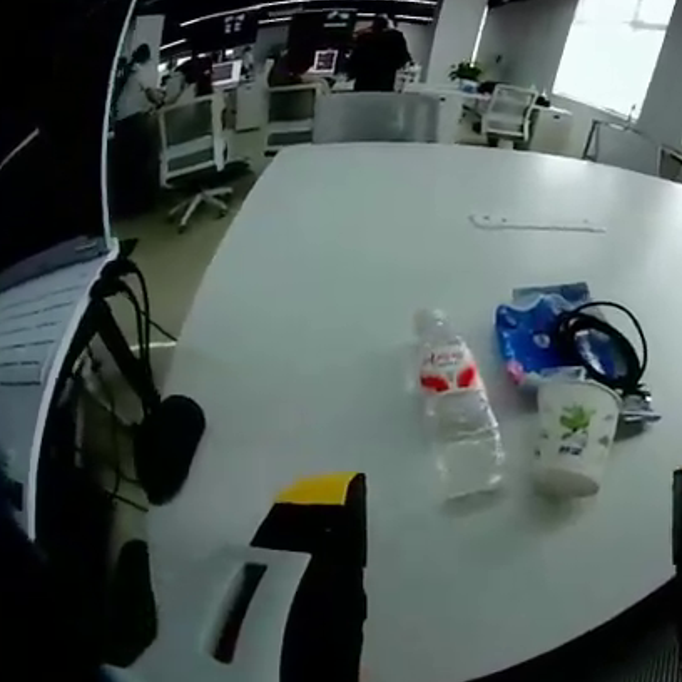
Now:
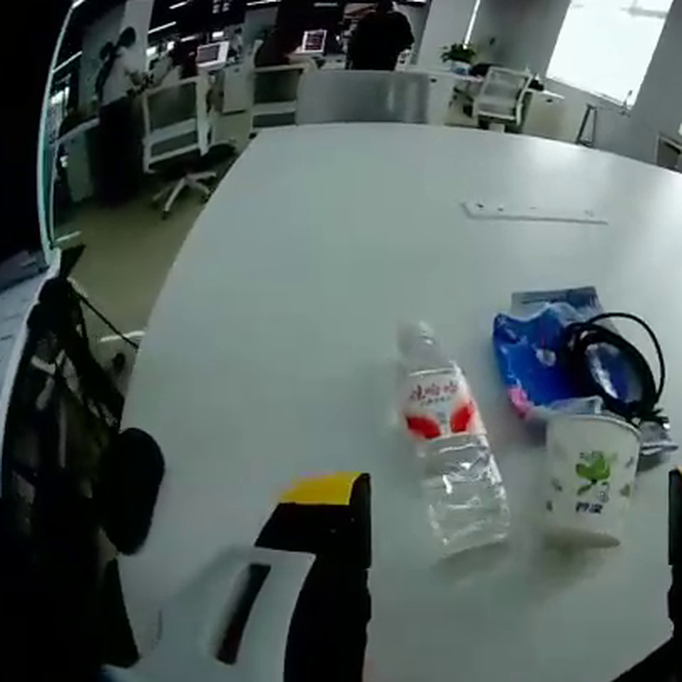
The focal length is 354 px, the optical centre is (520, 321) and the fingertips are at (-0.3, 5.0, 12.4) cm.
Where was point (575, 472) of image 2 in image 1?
[559, 422]
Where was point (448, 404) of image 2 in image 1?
[455, 366]
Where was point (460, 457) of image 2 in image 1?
[464, 411]
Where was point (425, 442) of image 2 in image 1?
[435, 396]
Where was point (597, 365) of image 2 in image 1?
[587, 348]
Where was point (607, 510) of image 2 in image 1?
[586, 454]
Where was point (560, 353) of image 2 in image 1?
[554, 337]
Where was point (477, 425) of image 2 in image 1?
[478, 383]
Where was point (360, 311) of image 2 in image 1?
[380, 304]
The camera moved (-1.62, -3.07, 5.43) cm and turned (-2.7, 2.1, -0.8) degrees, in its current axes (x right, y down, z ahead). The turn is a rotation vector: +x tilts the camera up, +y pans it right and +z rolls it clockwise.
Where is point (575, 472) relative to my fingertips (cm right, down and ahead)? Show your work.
Same point in image 1: (559, 422)
Lens distortion: too large to triangulate
Depth: about 20.7 cm
Right of the camera: about 3.5 cm
Down from the camera: about 9.5 cm
Offset = (right, down, depth) - fingertips = (3.5, 9.5, 20.7) - (-0.3, 5.0, 12.4) = (3.8, 4.5, 8.3) cm
Is that point where the fingertips would close? no
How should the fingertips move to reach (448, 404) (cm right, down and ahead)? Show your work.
Same point in image 1: (455, 366)
Lens distortion: small
Corrected for the turn = (455, 366) rotated by (2.7, -2.1, 0.8) degrees = (441, 348)
Parallax in y = 348 - 404 = -56 px
Pixels from centre = 348 - 321 = 27 px
Depth = (focal length * move down - pixels from centre * move ahead) / parallax = (354 * (-3.07) - 27 * 5.43) / (-56) = (-1086.78 - 146.61) / (-56) = -1233.39 / (-56) = 22.0 cm
Right of the camera: about -4.7 cm
Down from the camera: about 5.3 cm
Offset = (right, down, depth) - fingertips = (-4.7, 5.3, 22.0) - (-0.3, 5.0, 12.4) = (-4.4, 0.3, 9.6) cm
Is that point where the fingertips would close? no
